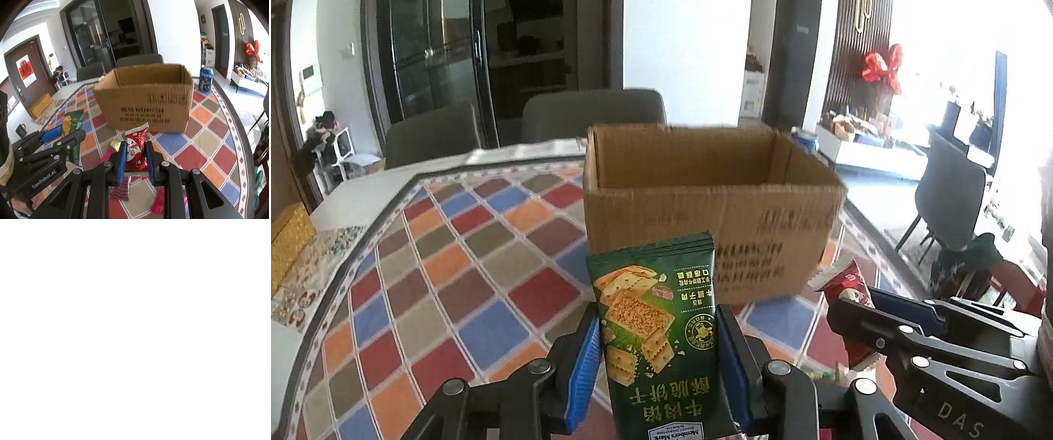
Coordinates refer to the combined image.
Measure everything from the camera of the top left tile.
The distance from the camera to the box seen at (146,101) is 216 mm.
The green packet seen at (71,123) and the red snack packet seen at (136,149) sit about 105 mm from each other.
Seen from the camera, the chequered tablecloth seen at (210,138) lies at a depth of 233 mm.
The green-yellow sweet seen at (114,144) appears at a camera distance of 272 mm.
